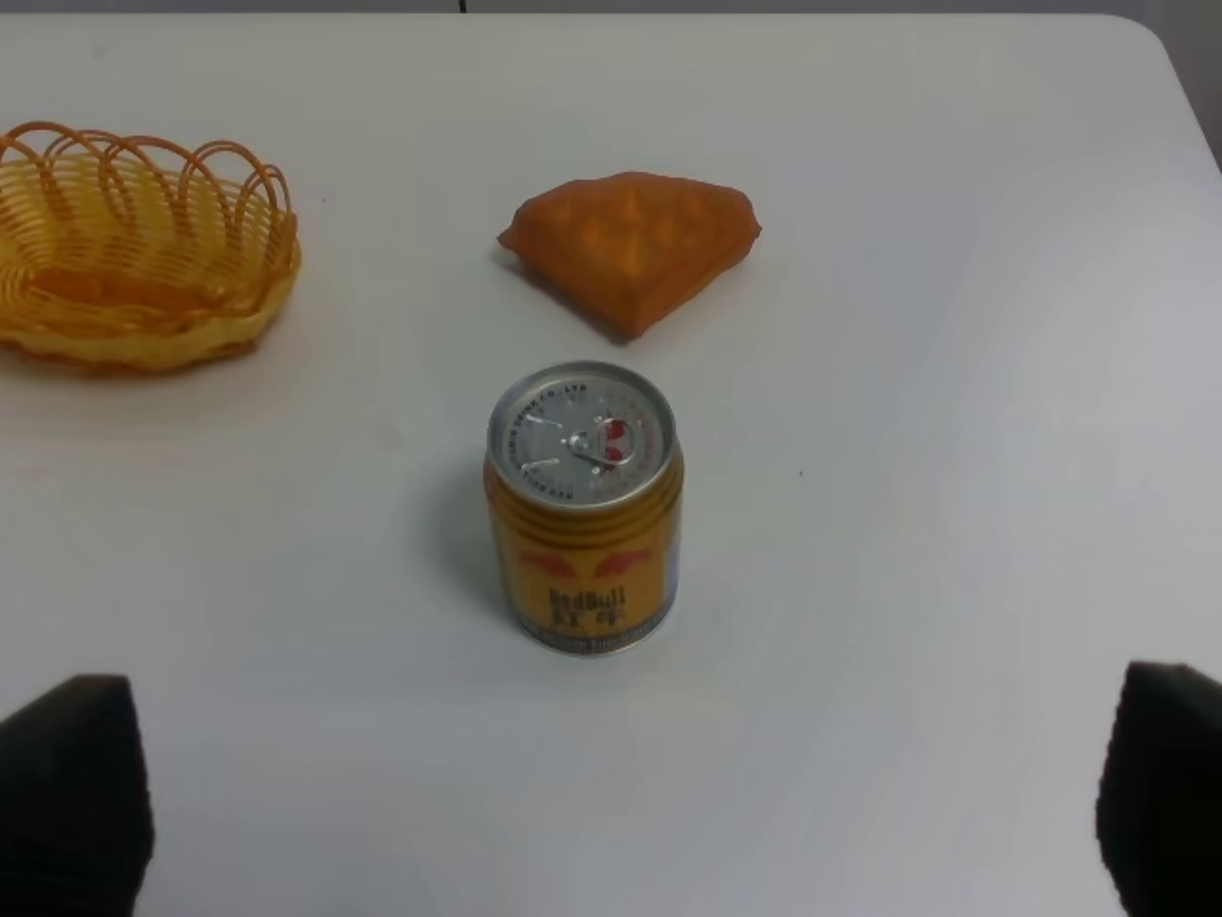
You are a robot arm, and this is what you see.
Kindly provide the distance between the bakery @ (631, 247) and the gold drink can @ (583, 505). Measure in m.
0.175 m or so.

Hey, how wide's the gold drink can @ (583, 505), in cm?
6.1 cm

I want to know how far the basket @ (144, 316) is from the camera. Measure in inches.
Its depth is about 19.6 in.

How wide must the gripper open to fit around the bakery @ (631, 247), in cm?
About 8.0 cm across.

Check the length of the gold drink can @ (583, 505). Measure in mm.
I'd put the gold drink can @ (583, 505) at 102 mm.

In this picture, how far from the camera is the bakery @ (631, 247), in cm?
It's 48.7 cm away.

